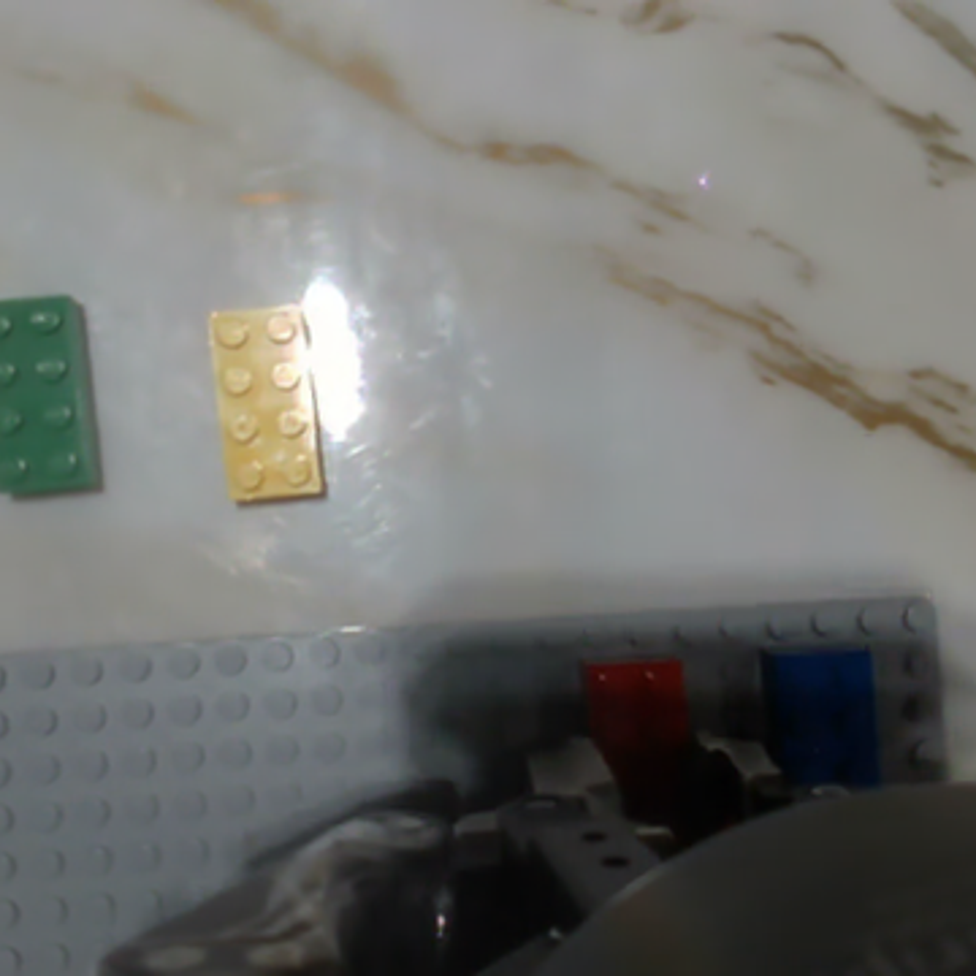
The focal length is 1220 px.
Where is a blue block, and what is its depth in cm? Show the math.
Location: (822, 714)
Opposite edges: (768, 723), (876, 714)
Size in pixels = √((876 - 768)² + (723 - 714)²) = 108 px
Physical size ≈ 1.8 cm
Distance from the camera = focal length × physical size / size in pixels = 1220 × 1.8 / 108 = 20.3 cm
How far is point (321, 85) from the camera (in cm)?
21.5
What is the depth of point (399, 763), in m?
0.211
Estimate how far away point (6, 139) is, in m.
0.213
